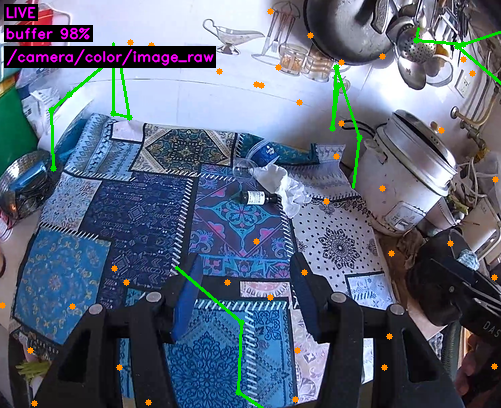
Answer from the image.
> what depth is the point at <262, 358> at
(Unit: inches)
9.0
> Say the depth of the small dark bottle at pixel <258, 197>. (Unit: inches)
15.7
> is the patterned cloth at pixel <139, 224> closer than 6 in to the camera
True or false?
false
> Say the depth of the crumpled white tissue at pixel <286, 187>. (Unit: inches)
17.4
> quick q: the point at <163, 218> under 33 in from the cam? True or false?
true
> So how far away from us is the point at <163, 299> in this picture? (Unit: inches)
2.9
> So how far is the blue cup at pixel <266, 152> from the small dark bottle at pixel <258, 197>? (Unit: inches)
4.7
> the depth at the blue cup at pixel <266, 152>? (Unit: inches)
17.8
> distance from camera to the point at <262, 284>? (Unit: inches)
12.1
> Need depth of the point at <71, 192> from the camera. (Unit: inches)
12.3
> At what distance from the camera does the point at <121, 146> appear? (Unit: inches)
17.0
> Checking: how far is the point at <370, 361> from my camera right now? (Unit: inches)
9.4
